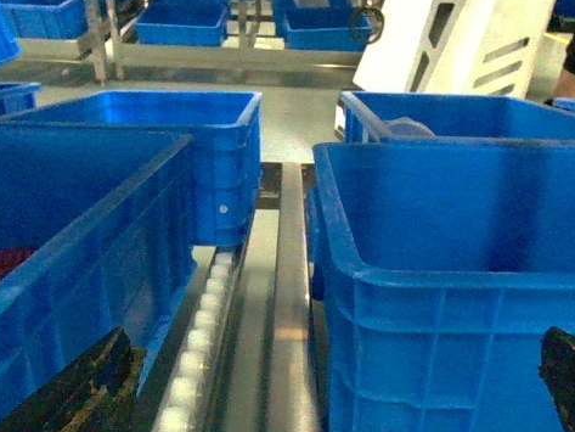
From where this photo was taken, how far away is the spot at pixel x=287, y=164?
Depth: 996 millimeters.
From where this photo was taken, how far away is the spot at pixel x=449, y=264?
Depth: 579 millimeters.
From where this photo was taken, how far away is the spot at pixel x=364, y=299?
Depth: 239 millimeters.
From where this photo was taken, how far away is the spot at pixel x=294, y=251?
Depth: 580 millimeters.
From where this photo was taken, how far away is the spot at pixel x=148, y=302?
Depth: 436 millimeters.
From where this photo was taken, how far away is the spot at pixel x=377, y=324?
Depth: 239 millimeters.
